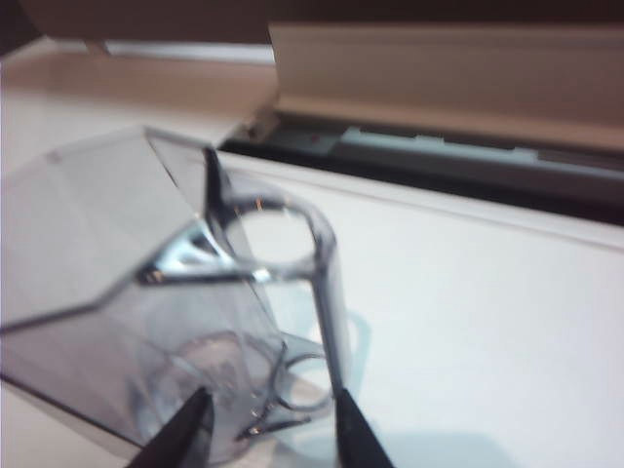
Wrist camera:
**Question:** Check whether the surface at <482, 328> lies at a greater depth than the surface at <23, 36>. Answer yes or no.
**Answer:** no

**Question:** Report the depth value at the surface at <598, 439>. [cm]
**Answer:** approx. 14.2 cm

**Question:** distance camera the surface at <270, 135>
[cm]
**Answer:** approx. 32.7 cm

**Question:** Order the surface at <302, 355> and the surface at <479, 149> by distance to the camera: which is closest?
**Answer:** the surface at <302, 355>

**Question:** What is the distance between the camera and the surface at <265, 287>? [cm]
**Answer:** approx. 21.8 cm

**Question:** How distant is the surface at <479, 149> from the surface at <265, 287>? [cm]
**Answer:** approx. 15.2 cm

